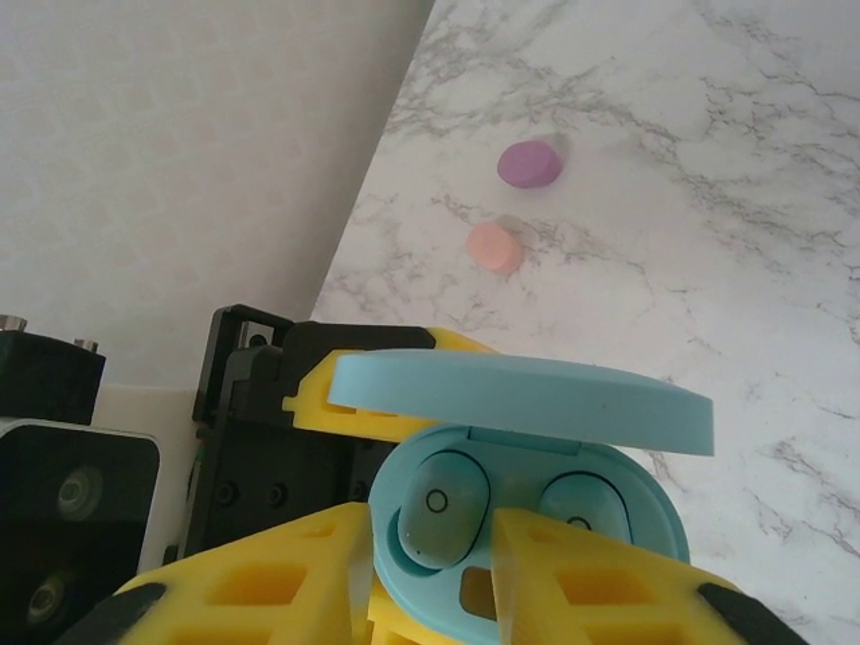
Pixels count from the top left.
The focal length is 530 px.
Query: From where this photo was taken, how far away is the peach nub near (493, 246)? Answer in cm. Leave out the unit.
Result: 50
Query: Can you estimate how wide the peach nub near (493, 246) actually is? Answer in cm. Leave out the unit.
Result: 4
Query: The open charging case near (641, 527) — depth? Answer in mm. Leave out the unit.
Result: 88
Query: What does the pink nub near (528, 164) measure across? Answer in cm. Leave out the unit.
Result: 4
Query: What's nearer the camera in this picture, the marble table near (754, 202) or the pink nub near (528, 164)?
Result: marble table
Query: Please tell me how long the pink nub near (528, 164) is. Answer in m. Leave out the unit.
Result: 0.06
